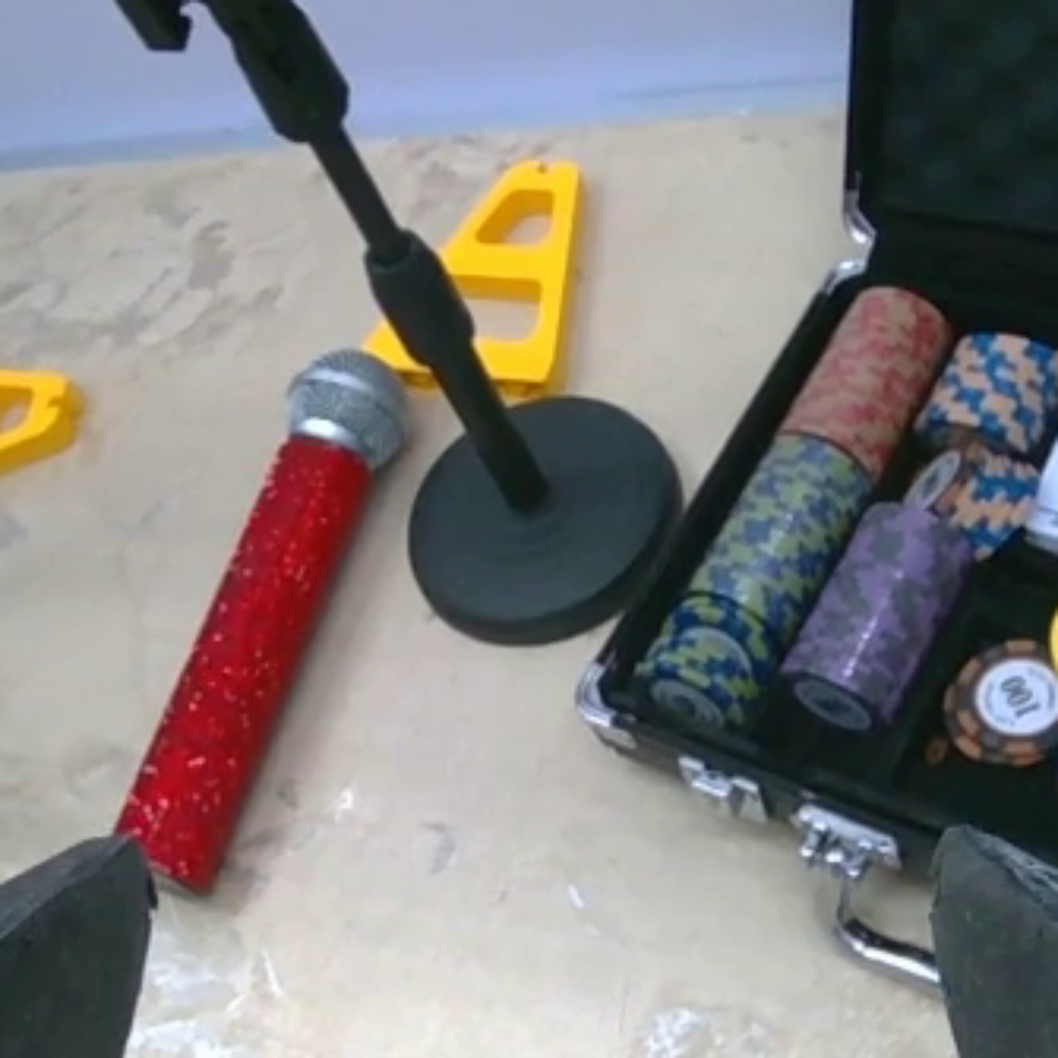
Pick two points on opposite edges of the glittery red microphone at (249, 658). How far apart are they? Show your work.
Actual span ≈ 22.3 cm
Opposite edges: (163, 877), (370, 355)
Apparent span = sqrt((370 - 163)^2 + (877 - 355)^2) = 562 px
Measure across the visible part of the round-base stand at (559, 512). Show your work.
Actual span ≈ 10.6 cm
Opposite edges: (431, 599), (662, 444)
Apparent span = sqrt((662 - 431)^2 + (599 - 444)^2) = 278 px
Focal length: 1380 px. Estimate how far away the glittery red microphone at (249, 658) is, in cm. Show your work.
Distance from the camera = focal length * actual span / apparent span = 1380 * 22.3 / 562 = 54.8 cm
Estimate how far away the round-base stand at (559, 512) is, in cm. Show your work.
Distance from the camera = focal length * actual span / apparent span = 1380 * 10.6 / 278 = 52.6 cm
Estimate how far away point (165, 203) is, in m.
0.730
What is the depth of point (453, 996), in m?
0.462
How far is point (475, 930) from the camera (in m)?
0.470
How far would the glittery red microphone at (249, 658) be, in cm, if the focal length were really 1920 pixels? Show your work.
Distance from the camera = focal length * actual span / apparent span = 1920 * 22.3 / 562 = 76.2 cm
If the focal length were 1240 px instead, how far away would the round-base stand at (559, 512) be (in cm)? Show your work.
Distance from the camera = focal length * actual span / apparent span = 1240 * 10.6 / 278 = 47.3 cm
